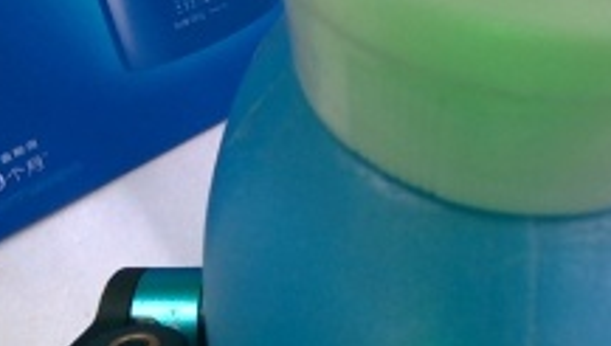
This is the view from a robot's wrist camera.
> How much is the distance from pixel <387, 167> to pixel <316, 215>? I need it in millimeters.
about 9 millimeters
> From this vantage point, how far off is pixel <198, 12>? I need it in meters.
about 0.235 meters
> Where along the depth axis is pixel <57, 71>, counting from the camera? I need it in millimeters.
about 218 millimeters
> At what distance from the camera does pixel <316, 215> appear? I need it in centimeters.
about 6.5 centimeters
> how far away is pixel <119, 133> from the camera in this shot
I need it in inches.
about 9.8 inches
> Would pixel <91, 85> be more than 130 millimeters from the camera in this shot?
yes
